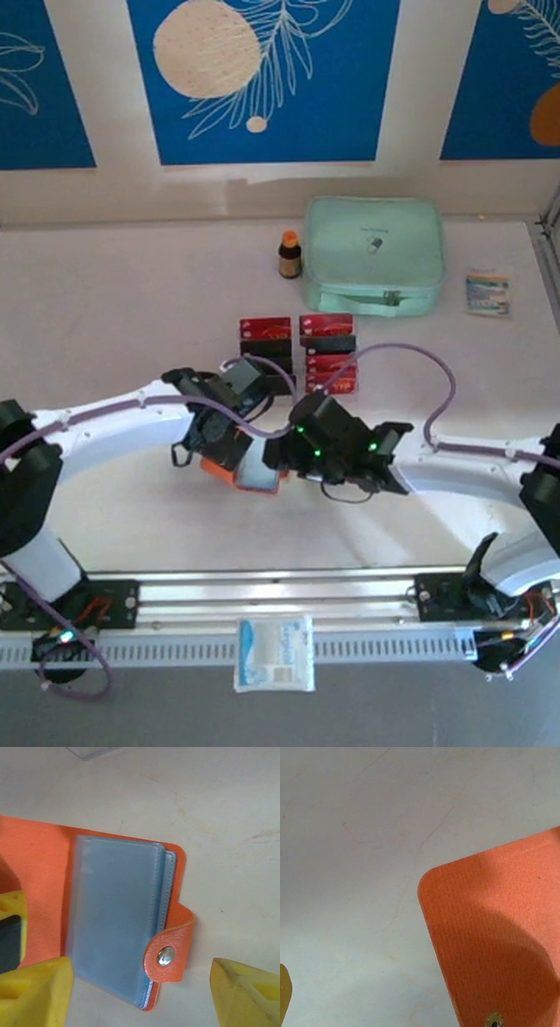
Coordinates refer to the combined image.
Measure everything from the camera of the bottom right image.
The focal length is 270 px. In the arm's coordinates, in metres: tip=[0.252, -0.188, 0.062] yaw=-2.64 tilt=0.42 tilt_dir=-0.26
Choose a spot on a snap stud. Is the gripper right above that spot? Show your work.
Snap stud: pixel (494, 1026)
Going straight down, the gripper lands at: (452, 931)
Error right in the picture ≈ 0.024 m
Error up in the picture ≈ -0.008 m
Picture right, in the arm's axes = (cos(yaw), sin(yaw)) = (cos(-2.64), sin(-2.64)) = (-0.877, -0.481)
Picture up, in the arm's axes = (-sin(yaw), cos(yaw)) = (0.481, -0.877)
Move = error right × picture right + error up × picture up = 0.024 × (-0.877, -0.481) + (-0.008) × (0.481, -0.877) = (-0.025, -0.005) m
Goal = tip + move = (0.252, -0.188) + (-0.025, -0.005) = (0.227, -0.193) m
Length of the move = √((-0.025)² + (-0.005)²) = 0.025 m
Lined up (within 0.02 m)? 0.025 ≥ 0.02, so no
